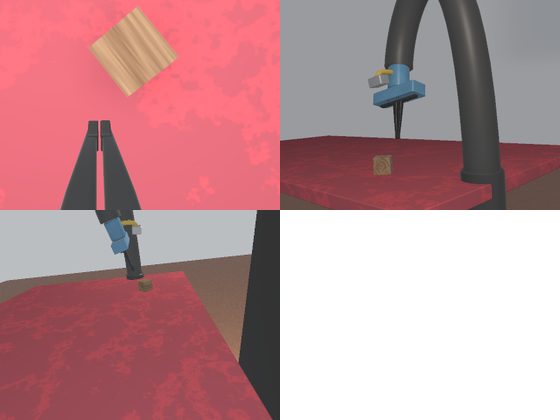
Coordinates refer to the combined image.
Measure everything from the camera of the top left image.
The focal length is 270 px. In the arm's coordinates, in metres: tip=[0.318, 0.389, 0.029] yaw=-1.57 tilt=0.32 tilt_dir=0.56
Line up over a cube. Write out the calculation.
Cube: at (133, 52)
Spot straight below the gripper: (116, 105)
Gap right in the image ≈ 0.015 m
Gap up in the image ≈ 0.039 m
Image right, in the arm's axes = (cos(yaw), sin(yaw)) = (cos(-1.57), sin(-1.57)) = (0.001, -1.000)
Image up, in the arm's axes = (-sin(yaw), cos(yaw)) = (1.000, 0.001)
Move = gap right × image right + gap up × image up = 0.015 × (0.001, -1.000) + 0.039 × (1.000, 0.001) = (0.039, -0.015) m
New position = tip + move = (0.318, 0.389) + (0.039, -0.015) = (0.357, 0.374) m
Distance to move = √(0.039² + (-0.015)²) = 0.042 m
Lined up already (within 0.02 m)? 0.042 ≥ 0.02, so no
